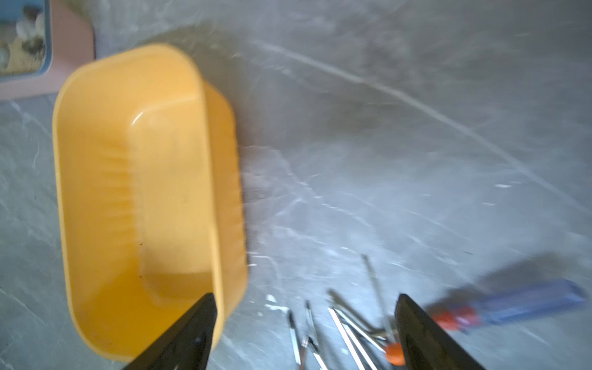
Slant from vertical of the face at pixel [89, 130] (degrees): 8
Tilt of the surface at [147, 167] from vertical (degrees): 90
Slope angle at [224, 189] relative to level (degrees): 82
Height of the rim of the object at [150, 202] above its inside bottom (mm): 59
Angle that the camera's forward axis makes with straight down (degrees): 13
